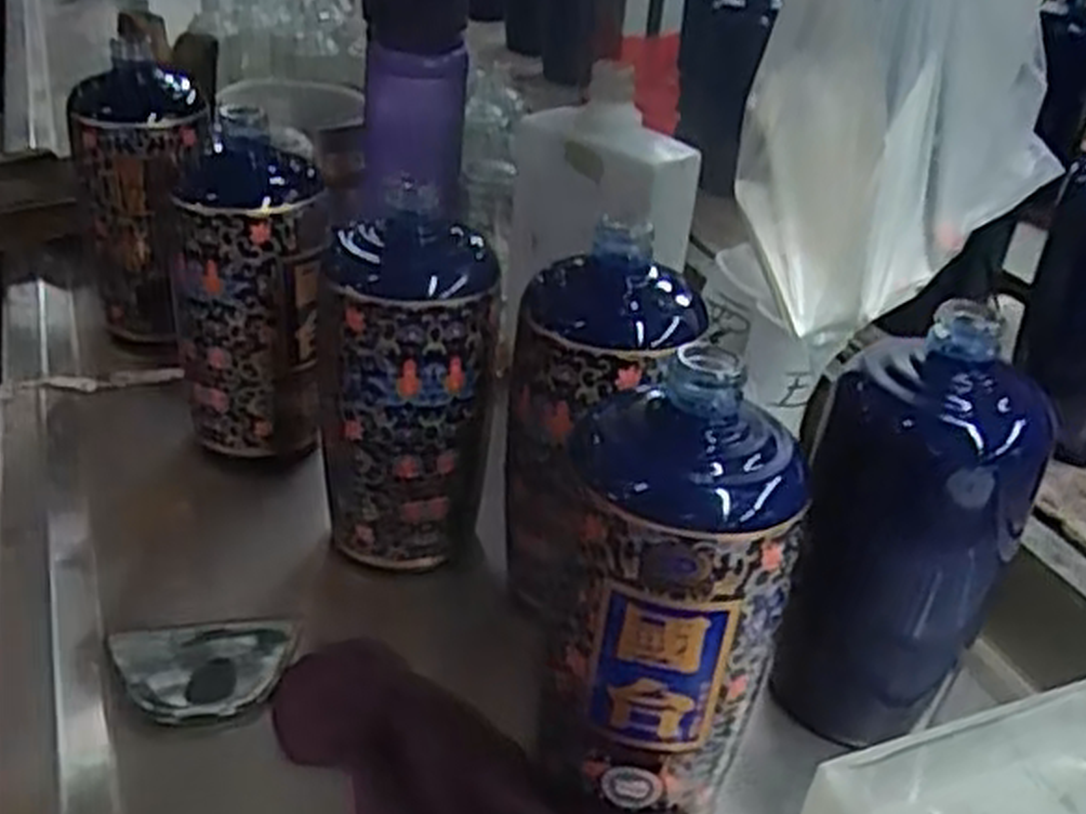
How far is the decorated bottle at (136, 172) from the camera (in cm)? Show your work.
Opposite edges: (150, 48), (106, 327)
Actual size ≈ 18.0 cm
Size in the image = sqrt((150 - 106)^2 + (327 - 48)^2) = 282 px
Focal length ≈ 1080 px
Depth = focal length * actual size / size in the image = 1080 * 18.0 / 282 = 68.9 cm
